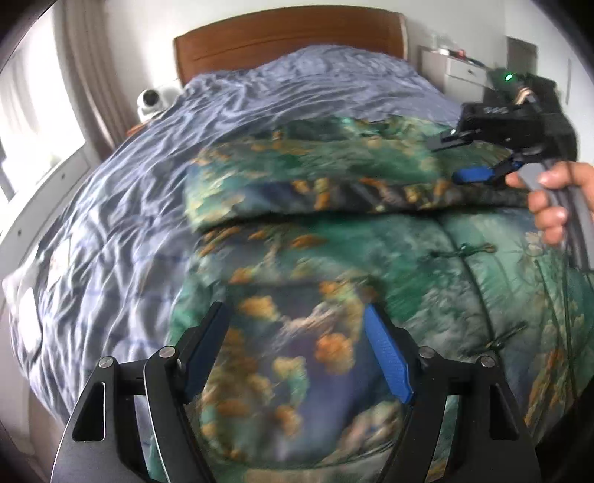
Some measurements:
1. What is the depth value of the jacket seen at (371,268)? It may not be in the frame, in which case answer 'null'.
18.1 cm
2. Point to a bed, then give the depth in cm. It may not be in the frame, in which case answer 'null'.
(111,207), 35.4 cm
